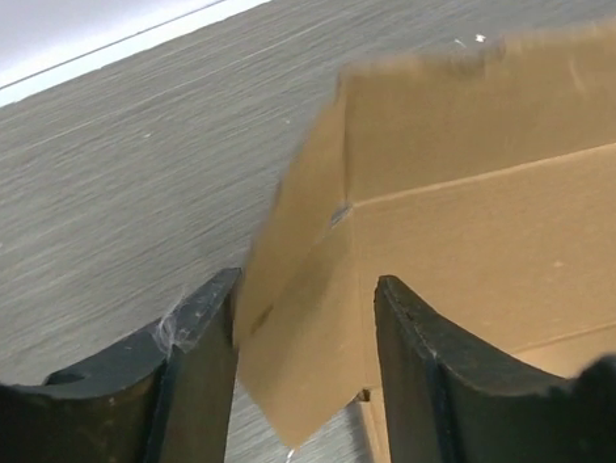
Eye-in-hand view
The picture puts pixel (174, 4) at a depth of 41.1 centimeters.
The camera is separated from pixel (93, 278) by 37.3 centimeters.
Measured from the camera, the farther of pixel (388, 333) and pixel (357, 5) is pixel (357, 5).
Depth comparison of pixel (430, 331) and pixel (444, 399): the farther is pixel (430, 331).
